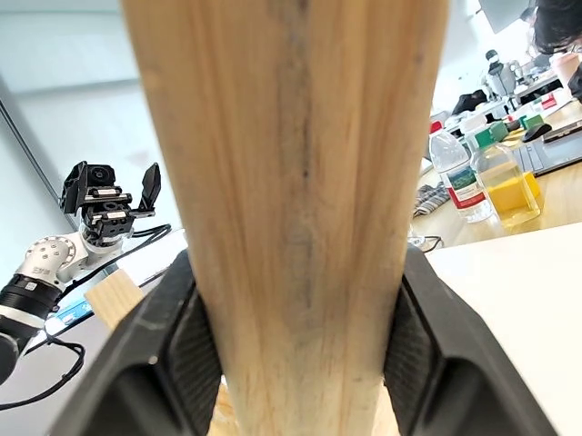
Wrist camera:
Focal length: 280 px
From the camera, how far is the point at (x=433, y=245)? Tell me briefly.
Close to 58.2 cm.
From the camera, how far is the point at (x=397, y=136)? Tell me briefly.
Close to 4.9 cm.
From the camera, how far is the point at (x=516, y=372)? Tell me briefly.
Close to 4.9 cm.
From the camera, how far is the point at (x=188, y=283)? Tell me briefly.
Close to 6.2 cm.
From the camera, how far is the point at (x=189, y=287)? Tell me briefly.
Close to 6.2 cm.
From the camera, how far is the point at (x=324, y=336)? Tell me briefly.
Close to 6.5 cm.
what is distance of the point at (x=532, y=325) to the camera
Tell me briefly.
Maybe 26.8 cm.
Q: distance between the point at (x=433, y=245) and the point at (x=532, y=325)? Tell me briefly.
~32.4 cm
